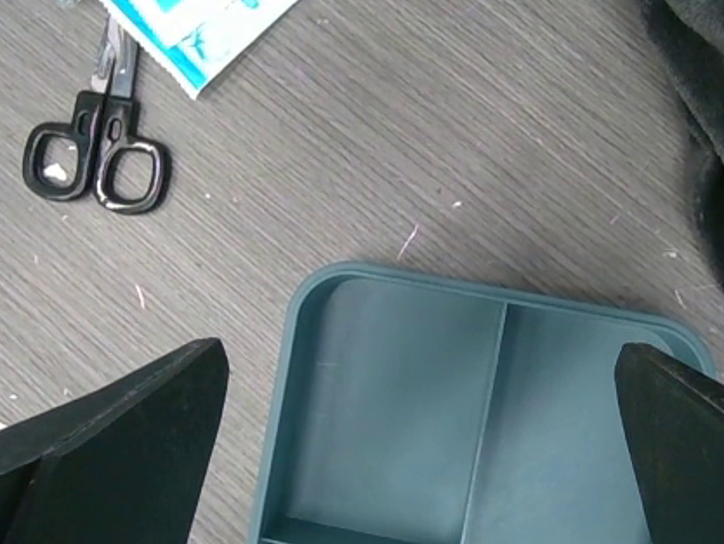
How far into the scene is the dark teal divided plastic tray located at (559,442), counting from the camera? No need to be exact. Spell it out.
twenty-six centimetres
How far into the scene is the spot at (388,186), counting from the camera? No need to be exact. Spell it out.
twenty-eight centimetres
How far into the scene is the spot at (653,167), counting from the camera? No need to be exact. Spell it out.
twenty-six centimetres
